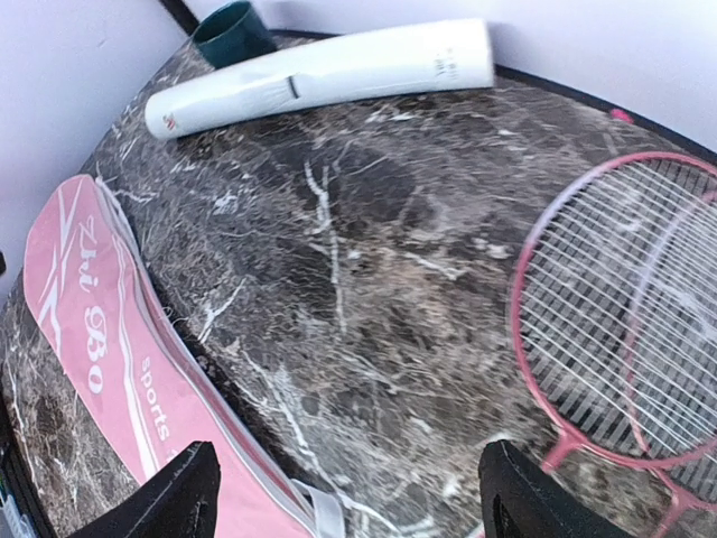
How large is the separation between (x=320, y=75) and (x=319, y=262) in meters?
0.17

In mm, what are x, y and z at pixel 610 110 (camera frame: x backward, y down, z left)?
(-270, -143, -235)

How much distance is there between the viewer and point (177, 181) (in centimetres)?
41.7

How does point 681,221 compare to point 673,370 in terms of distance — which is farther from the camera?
point 681,221

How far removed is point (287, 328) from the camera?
294mm

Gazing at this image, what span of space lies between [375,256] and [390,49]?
18.0cm

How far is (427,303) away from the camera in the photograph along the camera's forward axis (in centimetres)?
26.5

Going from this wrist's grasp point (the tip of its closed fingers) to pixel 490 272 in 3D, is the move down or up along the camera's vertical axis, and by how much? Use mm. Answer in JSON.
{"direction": "up", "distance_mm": 50}

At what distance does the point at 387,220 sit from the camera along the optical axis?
0.30 m

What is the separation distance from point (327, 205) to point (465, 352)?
16.7 centimetres

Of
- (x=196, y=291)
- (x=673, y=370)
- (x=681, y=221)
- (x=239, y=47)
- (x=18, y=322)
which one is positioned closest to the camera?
(x=673, y=370)

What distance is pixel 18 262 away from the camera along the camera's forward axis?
0.55 metres

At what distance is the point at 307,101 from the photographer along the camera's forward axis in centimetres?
34.7

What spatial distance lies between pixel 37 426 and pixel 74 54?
0.60m

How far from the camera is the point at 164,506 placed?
64 millimetres

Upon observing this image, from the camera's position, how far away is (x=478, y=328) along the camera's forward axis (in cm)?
24.6

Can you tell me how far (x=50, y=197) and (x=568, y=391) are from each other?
749 millimetres

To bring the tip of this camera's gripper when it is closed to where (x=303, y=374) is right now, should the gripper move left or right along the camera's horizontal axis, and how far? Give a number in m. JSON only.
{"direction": "left", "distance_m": 0.034}

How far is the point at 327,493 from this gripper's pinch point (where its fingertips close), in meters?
0.18

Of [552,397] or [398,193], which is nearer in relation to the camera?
[552,397]

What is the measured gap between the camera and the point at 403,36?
0.29m

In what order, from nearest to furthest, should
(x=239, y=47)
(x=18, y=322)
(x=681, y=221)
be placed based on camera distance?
(x=681, y=221)
(x=239, y=47)
(x=18, y=322)

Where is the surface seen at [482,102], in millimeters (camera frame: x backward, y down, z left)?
(-312, -152, -122)

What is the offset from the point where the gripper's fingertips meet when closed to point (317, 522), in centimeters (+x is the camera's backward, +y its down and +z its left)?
(-11.6, 11.1, 2.0)

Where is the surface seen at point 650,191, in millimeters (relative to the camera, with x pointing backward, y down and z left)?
(-231, -61, -235)

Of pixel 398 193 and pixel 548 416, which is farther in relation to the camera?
pixel 398 193

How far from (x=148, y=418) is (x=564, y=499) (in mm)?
324
